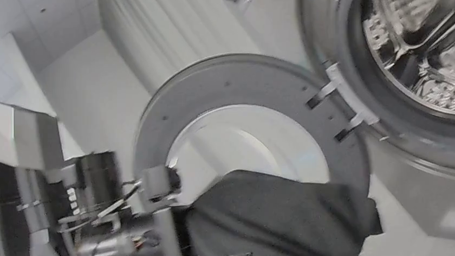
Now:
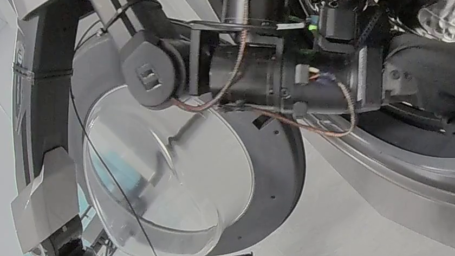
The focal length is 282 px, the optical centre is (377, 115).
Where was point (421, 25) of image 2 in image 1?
[444, 66]
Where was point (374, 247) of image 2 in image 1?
out of view
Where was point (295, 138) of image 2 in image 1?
[365, 149]
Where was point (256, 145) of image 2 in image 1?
[335, 156]
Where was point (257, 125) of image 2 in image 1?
[338, 138]
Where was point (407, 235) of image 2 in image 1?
out of view
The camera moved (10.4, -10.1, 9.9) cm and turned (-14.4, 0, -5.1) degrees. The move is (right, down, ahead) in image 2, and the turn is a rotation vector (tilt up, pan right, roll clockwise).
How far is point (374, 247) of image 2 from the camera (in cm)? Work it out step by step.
Match in image 1: out of view, so can't triangulate
Depth by eye ~ 63.9 cm
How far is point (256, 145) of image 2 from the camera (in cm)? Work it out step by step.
Match in image 1: (335, 156)
Lens distortion: too large to triangulate
Depth by eye ~ 39.7 cm
